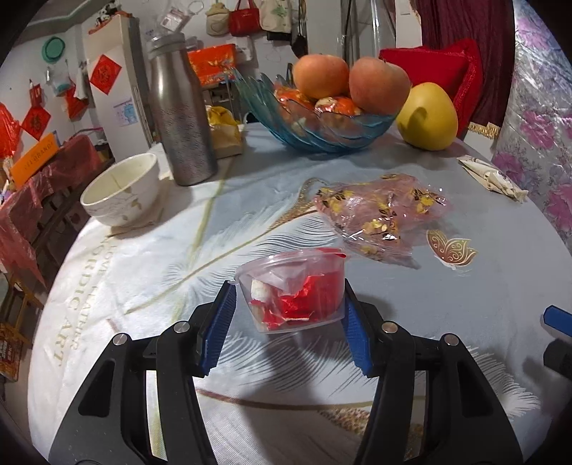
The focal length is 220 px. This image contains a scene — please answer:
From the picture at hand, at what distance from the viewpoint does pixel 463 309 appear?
129 millimetres

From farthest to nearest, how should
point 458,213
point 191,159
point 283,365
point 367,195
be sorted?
point 191,159, point 458,213, point 367,195, point 283,365

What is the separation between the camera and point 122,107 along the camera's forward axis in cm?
142.4

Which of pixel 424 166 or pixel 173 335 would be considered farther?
pixel 424 166

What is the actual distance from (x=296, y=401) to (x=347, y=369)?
3.6 centimetres

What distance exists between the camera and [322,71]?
0.777ft

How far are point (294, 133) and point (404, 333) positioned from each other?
0.277 m

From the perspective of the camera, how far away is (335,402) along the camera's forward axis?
9.6 cm

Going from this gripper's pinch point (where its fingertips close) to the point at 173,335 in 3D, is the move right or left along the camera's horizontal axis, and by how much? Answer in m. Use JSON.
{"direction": "left", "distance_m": 0.042}

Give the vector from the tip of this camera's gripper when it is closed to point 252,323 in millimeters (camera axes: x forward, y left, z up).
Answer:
(7, 23, -28)

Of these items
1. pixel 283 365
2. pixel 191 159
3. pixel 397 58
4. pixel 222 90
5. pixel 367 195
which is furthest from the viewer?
pixel 222 90

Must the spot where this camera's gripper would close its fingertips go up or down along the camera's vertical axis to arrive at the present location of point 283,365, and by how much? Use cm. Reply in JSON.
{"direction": "down", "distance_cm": 4.8}

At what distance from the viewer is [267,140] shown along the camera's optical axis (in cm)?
37.5

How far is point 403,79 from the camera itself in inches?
7.54

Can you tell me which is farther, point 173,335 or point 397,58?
point 397,58

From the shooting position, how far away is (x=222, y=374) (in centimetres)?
11.2

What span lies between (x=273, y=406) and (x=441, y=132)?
419mm

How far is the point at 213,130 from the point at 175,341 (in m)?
0.319

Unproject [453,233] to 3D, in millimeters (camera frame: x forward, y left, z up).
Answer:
(189, -179, -3)

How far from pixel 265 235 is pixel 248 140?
258 mm

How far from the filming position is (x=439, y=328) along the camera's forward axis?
122mm

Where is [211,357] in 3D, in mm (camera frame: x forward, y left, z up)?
(71, 29, -49)

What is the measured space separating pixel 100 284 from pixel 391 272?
10.90 inches

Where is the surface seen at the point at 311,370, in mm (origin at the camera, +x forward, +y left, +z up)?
(113, -15, -84)

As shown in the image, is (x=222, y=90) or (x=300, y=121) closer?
(x=300, y=121)

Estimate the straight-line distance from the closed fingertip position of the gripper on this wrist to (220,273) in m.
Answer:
0.065

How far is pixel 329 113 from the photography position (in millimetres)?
250
